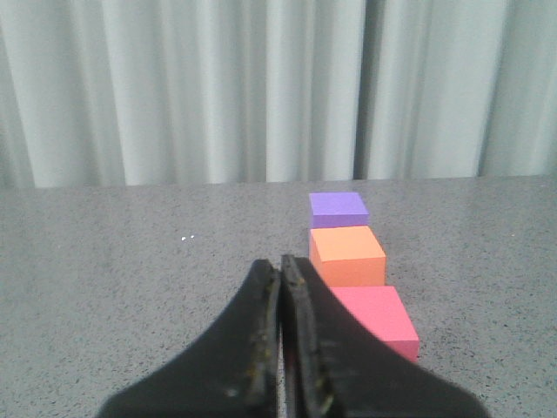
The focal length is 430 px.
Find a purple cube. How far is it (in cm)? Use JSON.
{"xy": [333, 209], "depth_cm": 48.0}
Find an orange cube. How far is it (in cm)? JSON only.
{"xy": [346, 256], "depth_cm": 38.8}
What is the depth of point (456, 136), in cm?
71.0
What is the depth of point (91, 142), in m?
0.71
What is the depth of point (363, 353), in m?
0.07
